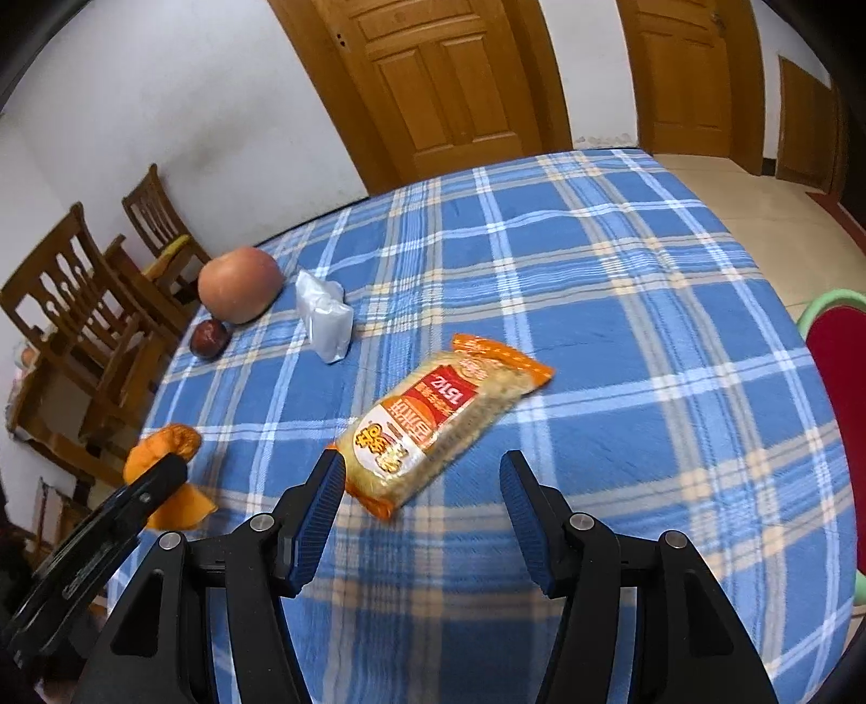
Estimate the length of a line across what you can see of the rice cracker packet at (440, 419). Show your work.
True size ~ 4.0 cm
Edges: (405, 378), (465, 448)
Size in the image = sqrt((465 - 405)**2 + (448 - 378)**2) = 92 px
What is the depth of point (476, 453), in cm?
14.0
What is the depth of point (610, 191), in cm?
21.0
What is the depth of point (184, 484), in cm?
14.0
